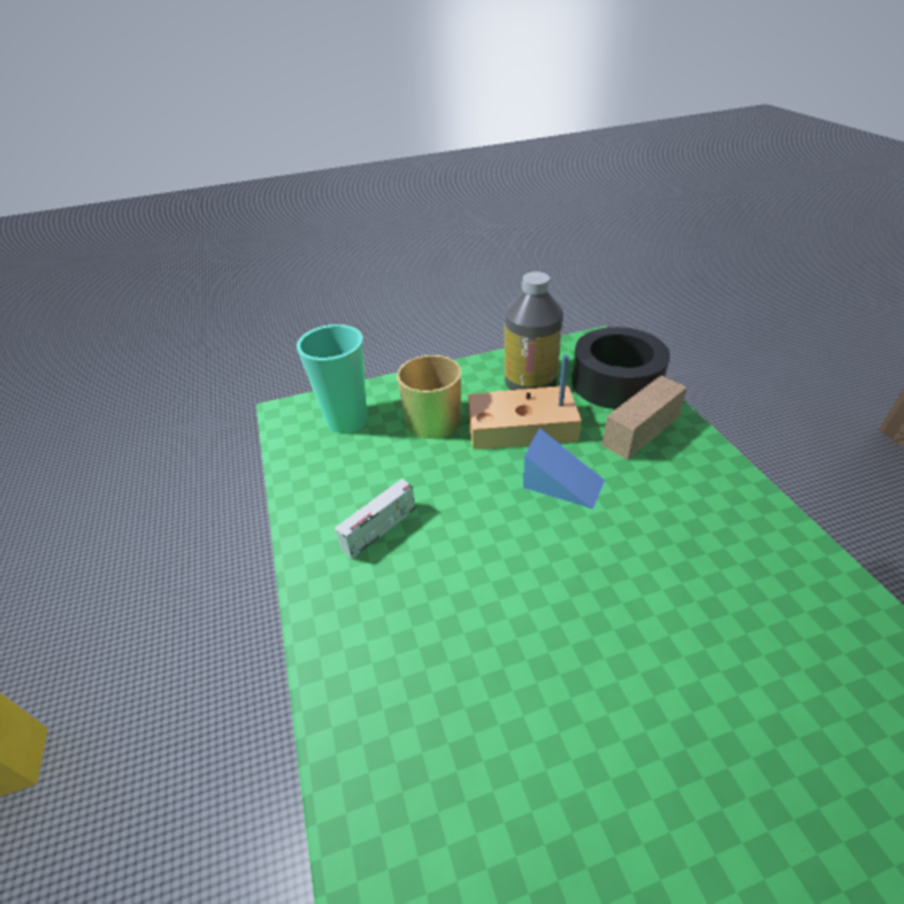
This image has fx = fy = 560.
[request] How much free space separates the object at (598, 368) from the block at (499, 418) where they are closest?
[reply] 2.7 cm
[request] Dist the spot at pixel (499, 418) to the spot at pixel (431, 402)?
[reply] 7.8 cm
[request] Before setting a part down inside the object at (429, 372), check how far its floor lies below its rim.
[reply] 6.3 cm
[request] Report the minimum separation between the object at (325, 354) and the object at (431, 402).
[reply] 3.8 cm
